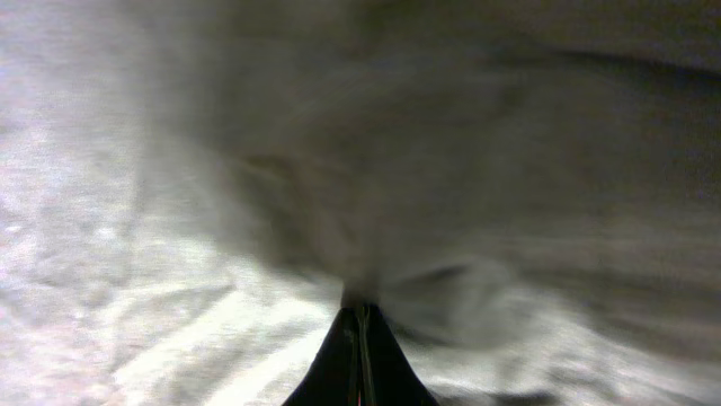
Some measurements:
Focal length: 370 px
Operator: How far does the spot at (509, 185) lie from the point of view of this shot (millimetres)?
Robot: 70 mm
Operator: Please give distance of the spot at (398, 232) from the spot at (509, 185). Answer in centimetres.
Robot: 2.4 cm
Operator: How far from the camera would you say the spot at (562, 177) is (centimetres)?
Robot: 6.8 cm
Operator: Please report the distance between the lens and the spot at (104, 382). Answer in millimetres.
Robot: 129 mm
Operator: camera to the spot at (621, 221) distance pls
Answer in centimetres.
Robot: 6.8 cm
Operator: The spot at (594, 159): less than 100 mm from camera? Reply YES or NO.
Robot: YES
